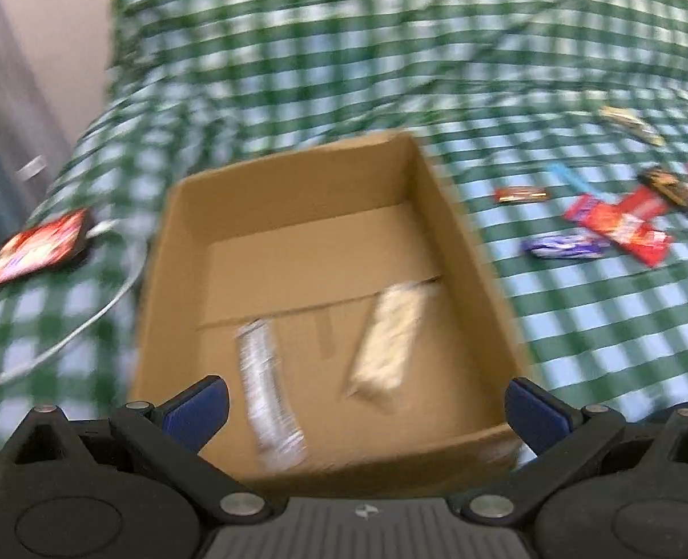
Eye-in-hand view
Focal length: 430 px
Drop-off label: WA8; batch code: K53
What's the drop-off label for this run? The drop-off label is WA8.
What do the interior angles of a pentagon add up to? 540 degrees
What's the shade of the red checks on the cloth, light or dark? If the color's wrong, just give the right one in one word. Green
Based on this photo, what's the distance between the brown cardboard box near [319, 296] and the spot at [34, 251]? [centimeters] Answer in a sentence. My estimate is 30.8 centimetres.
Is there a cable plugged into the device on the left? Yes, a white cable is plugged into it.
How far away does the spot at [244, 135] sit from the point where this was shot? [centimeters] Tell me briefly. 68.8 centimetres, roughly.
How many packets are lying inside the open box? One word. Two
